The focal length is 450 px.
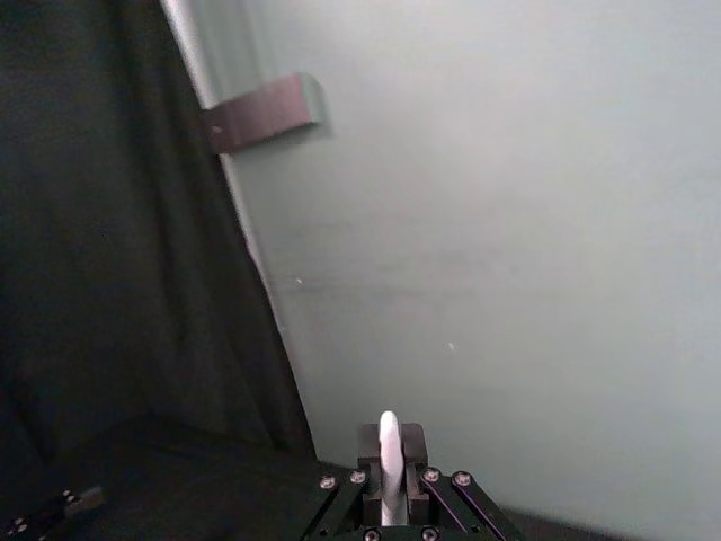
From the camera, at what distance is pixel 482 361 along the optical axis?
2.530ft

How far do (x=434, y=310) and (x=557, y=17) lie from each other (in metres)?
0.472

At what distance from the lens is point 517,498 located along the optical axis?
0.832 m

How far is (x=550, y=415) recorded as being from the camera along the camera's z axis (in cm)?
73.7

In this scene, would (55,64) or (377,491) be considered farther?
(55,64)

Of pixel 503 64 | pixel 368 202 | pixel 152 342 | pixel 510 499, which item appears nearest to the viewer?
pixel 503 64

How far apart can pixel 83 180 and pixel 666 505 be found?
1.114 m

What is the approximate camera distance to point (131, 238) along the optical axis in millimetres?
846

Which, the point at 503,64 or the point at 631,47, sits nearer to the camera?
the point at 631,47

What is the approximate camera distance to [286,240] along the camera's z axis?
0.924m

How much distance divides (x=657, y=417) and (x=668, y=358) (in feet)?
0.323

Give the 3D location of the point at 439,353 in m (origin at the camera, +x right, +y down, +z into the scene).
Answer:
(0.147, 0.151, 0.813)

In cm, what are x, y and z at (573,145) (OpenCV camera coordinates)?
(28.8, -16.8, 59.3)

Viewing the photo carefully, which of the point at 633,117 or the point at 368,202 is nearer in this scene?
the point at 633,117

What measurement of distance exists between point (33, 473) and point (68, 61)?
0.715 m

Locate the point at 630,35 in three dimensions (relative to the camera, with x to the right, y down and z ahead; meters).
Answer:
(0.324, -0.282, 0.526)

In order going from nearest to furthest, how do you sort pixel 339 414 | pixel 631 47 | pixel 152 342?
pixel 631 47, pixel 152 342, pixel 339 414

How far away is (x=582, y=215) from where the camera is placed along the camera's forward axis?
616mm

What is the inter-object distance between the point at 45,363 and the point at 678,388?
1.017m

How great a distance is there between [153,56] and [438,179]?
1.902 feet

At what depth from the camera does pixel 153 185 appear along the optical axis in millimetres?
869

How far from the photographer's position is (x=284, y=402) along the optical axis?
1008 millimetres

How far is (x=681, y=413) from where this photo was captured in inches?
24.67
